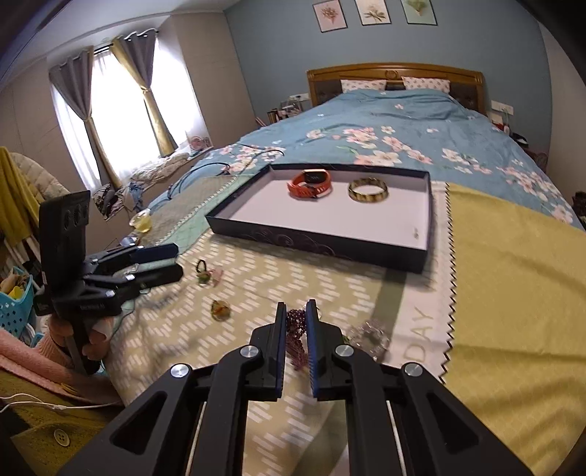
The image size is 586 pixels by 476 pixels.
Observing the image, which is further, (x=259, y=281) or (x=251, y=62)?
(x=251, y=62)

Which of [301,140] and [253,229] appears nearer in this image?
[253,229]

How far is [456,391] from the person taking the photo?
0.108 m

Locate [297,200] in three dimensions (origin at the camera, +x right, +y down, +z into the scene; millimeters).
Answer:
(5, -84, 351)

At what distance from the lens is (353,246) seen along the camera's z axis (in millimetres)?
218

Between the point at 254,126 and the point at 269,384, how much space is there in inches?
126.25

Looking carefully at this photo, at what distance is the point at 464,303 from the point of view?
15.9 centimetres

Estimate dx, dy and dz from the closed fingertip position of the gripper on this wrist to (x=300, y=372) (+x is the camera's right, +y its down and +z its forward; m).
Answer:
(0.004, 0.056, 0.029)

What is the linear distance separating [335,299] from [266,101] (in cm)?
301.5

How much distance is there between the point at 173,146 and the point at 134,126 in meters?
0.570

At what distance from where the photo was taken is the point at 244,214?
0.356 metres

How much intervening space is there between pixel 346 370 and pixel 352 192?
28.5cm

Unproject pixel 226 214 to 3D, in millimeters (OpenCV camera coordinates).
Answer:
(-110, -64, 354)

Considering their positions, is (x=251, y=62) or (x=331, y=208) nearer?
(x=331, y=208)

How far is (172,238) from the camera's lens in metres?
0.360

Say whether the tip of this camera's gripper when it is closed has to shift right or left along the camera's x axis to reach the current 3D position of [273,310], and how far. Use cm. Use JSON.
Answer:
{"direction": "left", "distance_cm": 2.1}

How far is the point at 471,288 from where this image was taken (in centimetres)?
16.7

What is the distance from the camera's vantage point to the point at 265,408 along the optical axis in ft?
0.458

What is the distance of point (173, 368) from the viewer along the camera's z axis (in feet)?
0.213

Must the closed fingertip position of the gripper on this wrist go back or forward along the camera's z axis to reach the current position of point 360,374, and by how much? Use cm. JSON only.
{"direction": "back", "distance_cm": 6.4}

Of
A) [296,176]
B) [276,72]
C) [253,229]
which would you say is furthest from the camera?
[276,72]

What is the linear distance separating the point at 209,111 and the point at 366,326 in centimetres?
275.9

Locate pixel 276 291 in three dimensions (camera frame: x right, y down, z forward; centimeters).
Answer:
(-1.8, 3.9, 22.7)

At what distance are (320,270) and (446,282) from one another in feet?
0.433

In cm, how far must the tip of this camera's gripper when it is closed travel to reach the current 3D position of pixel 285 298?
8.9

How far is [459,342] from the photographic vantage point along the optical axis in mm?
135

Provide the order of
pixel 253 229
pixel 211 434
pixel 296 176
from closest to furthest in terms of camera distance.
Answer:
pixel 211 434 → pixel 253 229 → pixel 296 176
